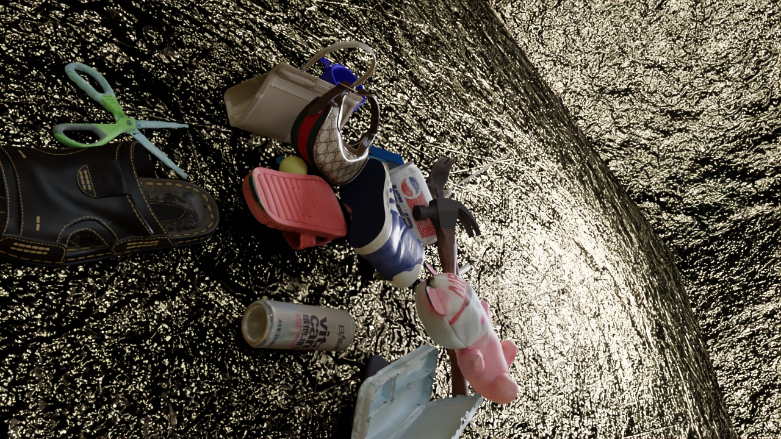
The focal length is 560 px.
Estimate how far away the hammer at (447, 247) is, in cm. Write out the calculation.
Edges: (424, 206), (466, 394)
Actual size across the view ≈ 31.0 cm
Size in the image = √((466 − 424)² + (394 − 206)²) = 193 px
Distance from the camera = focal length × actual size / size in the image = 560 × 31.0 / 193 = 89.9 cm
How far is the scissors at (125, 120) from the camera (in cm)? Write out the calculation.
Edges: (54, 137), (187, 174)
Actual size across the view ≈ 15.6 cm
Size in the image = √((187 − 54)² + (174 − 137)²) = 138 px
Distance from the camera = focal length × actual size / size in the image = 560 × 15.6 / 138 = 63.3 cm
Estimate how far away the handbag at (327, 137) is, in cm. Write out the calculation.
Edges: (372, 94), (309, 166)
Actual size across the view ≈ 14.0 cm
Size in the image = √((372 − 309)² + (166 − 94)²) = 96 px
Distance from the camera = focal length × actual size / size in the image = 560 × 14.0 / 96 = 81.7 cm
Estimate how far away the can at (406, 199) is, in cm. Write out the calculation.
Edges: (401, 164), (430, 244)
Actual size across the view ≈ 14.5 cm
Size in the image = √((430 − 401)² + (244 − 164)²) = 85 px
Distance from the camera = focal length × actual size / size in the image = 560 × 14.5 / 85 = 95.5 cm
